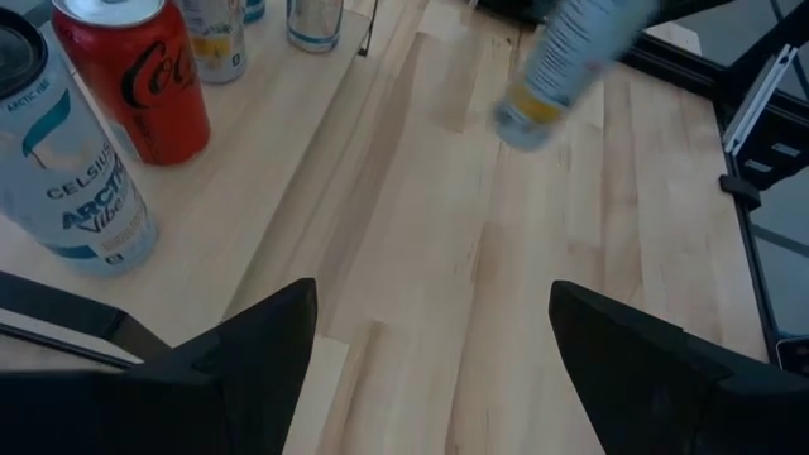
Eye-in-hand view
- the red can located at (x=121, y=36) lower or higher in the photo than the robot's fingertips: Higher
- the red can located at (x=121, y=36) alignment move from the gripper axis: Left by 16.5 centimeters, up by 8.0 centimeters
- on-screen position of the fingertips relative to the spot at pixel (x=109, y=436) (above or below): Above
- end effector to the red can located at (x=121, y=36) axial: 14.5 centimeters
